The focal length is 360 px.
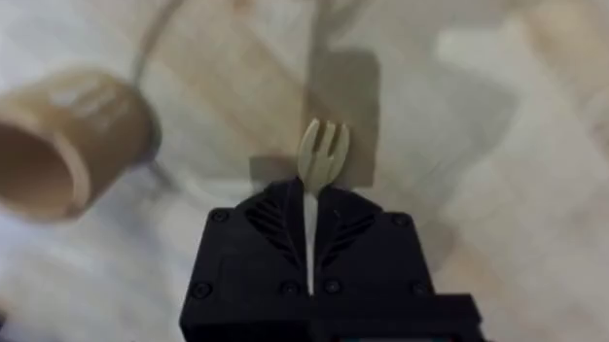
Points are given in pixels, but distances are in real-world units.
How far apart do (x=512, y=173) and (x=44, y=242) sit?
0.299 meters

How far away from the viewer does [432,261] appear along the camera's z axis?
0.234 meters

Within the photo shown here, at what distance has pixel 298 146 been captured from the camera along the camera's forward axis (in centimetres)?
19.7

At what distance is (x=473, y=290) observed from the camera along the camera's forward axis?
0.808ft

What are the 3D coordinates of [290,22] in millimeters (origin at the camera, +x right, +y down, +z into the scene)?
(-6, -68, 162)

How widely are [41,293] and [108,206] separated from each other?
0.117 meters

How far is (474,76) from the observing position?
170mm

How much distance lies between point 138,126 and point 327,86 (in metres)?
0.096

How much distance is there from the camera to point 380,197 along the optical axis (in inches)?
8.22

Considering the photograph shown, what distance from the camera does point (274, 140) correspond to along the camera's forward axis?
0.192 m

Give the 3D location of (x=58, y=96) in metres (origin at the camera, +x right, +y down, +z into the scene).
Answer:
(-0.100, -0.030, 0.144)

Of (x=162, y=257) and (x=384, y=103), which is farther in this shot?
(x=162, y=257)

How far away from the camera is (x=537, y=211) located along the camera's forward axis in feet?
0.684

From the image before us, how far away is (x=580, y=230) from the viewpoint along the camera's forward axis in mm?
214

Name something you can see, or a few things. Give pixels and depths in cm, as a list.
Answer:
- fork (320,163): 20.3 cm
- container (65,142): 13.5 cm

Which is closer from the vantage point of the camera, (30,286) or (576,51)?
(576,51)

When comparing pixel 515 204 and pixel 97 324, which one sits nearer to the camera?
pixel 515 204

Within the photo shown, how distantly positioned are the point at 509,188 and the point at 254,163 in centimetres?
14.5
